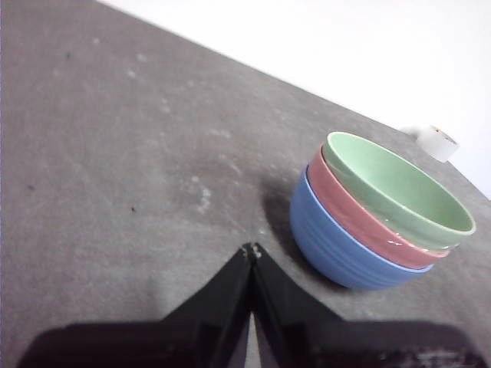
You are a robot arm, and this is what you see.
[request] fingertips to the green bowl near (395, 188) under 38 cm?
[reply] Yes.
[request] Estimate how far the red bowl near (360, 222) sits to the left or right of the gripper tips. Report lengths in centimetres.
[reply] Roughly 8.5 cm to the right for the red bowl near (360, 222).
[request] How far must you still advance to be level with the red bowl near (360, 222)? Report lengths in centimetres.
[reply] I'd say 12.8 cm.
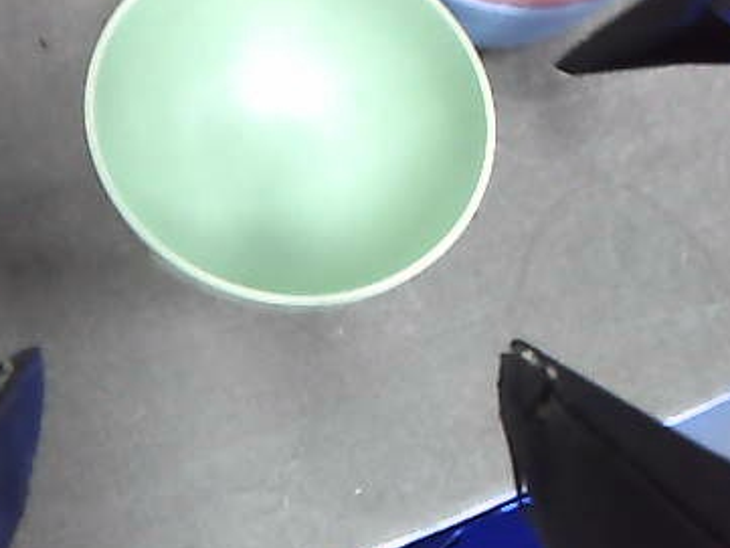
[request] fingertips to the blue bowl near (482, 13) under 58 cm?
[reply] Yes.
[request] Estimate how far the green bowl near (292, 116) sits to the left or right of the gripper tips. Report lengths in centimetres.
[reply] Roughly 0.8 cm to the right for the green bowl near (292, 116).
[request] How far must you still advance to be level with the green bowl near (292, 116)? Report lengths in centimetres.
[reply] I'd say 26.8 cm.
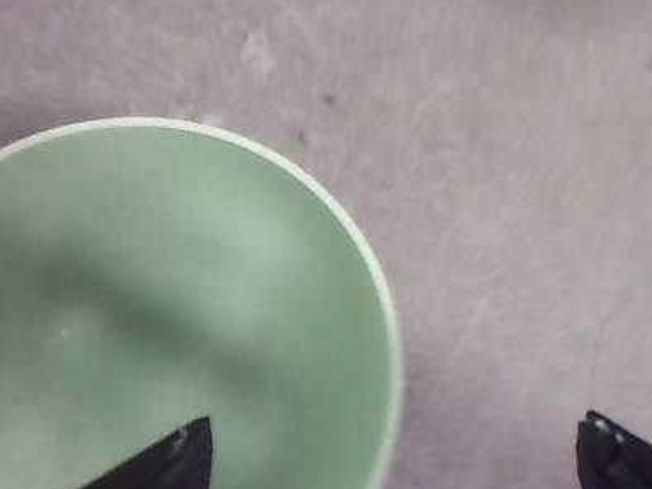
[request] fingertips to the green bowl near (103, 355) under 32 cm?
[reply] Yes.
